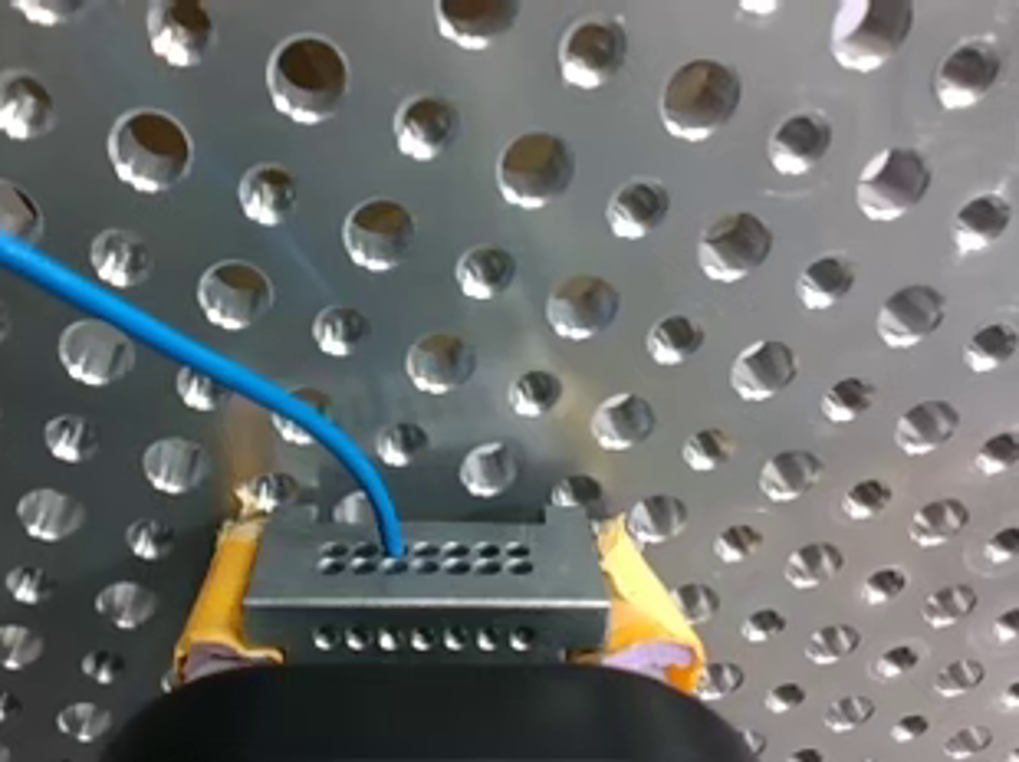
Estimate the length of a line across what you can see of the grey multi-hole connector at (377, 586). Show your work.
True span ≈ 3.9 cm
Opposite edges: (251, 586), (603, 586)
Span in pixels = 603 - 251 = 352 px
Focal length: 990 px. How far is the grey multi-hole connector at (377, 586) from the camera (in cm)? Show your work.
Distance from the camera = focal length · true span / span in pixels = 990 · 3.9 / 352 = 11.0 cm
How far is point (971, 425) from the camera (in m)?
0.146
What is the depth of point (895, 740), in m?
0.187
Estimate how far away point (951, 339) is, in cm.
13.7
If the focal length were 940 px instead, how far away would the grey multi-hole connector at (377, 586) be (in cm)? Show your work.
Distance from the camera = focal length · true span / span in pixels = 940 · 3.9 / 352 = 10.4 cm
